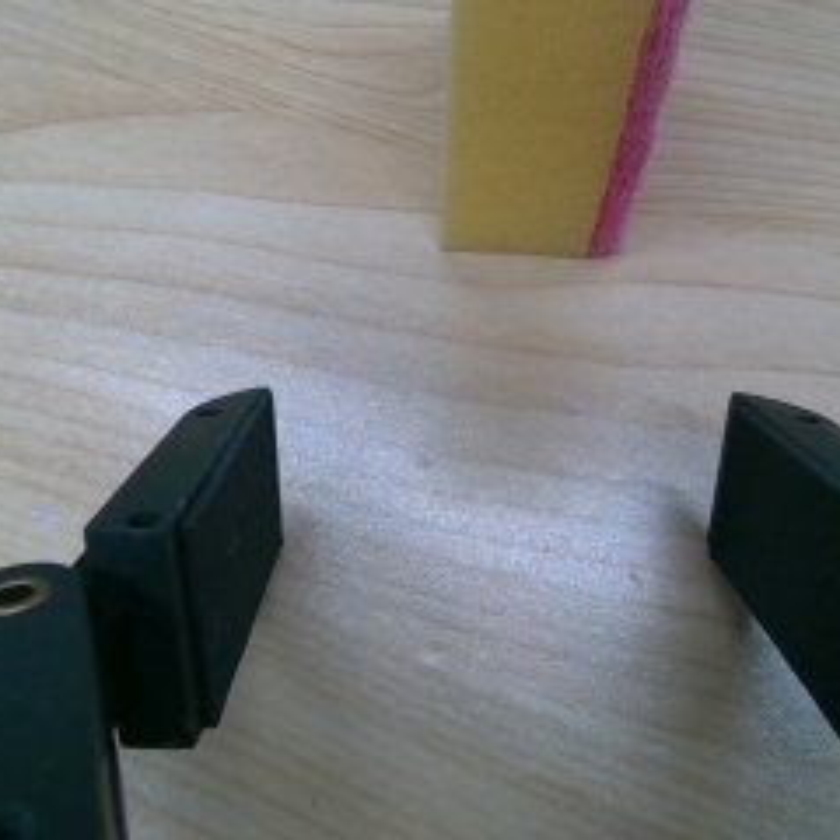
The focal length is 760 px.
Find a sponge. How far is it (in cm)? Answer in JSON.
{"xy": [565, 61], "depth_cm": 9.9}
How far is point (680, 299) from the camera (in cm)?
12.9
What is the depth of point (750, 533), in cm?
8.5
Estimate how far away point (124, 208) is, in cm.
13.8
